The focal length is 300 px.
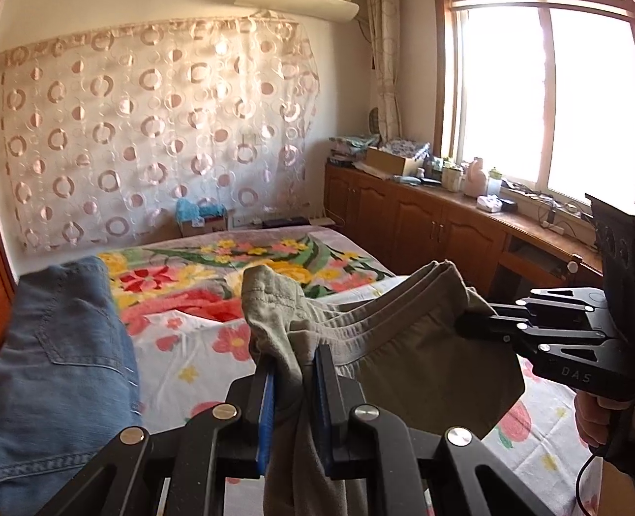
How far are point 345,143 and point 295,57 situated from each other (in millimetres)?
731

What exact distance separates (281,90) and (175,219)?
1129mm

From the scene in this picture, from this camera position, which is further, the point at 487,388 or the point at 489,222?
the point at 489,222

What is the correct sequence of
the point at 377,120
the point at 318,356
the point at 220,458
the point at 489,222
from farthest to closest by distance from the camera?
the point at 377,120, the point at 489,222, the point at 318,356, the point at 220,458

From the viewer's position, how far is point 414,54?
5.707 ft

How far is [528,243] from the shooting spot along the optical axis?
1154 mm

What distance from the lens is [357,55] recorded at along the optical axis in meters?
1.995

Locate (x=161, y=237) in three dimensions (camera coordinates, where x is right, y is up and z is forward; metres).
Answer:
(-1.022, 0.150, 1.806)

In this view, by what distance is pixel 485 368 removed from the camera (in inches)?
6.08

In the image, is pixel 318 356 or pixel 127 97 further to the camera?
pixel 127 97

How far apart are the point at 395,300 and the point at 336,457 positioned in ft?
0.380

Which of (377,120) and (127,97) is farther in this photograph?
(377,120)

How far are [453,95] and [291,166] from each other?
4.096 feet

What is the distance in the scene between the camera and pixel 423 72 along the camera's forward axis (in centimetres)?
174.0

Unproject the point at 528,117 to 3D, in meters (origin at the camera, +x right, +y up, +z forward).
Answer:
(1.234, 0.835, 1.308)

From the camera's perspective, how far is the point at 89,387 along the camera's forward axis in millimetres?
167

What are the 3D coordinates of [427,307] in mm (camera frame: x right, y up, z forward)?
(66, -28, 170)

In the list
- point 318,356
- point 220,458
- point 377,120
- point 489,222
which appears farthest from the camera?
point 377,120

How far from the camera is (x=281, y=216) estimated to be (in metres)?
2.205

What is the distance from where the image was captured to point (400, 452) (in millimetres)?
57

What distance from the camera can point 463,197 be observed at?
4.948 feet

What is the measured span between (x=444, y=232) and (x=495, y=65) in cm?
117.3

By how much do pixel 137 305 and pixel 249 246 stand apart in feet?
1.979
